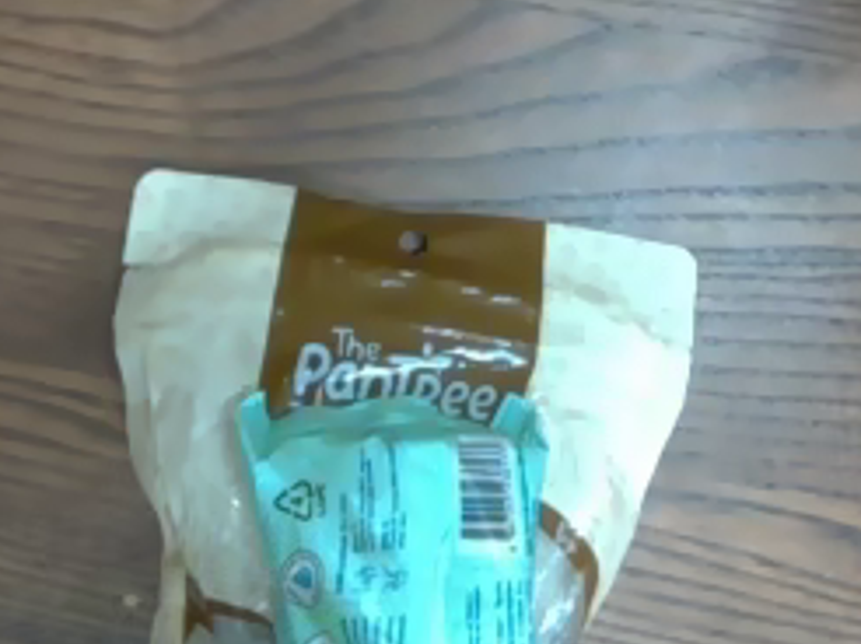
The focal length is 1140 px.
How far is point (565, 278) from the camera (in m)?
0.30
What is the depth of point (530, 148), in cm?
31.6
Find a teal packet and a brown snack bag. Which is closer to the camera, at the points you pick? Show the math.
Teal packet: at (435, 631), depth ~ 26.5 cm
Brown snack bag: at (418, 316), depth ~ 29.2 cm
Comparison: 26.5 < 29.2
Closer: teal packet
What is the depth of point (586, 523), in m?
0.30
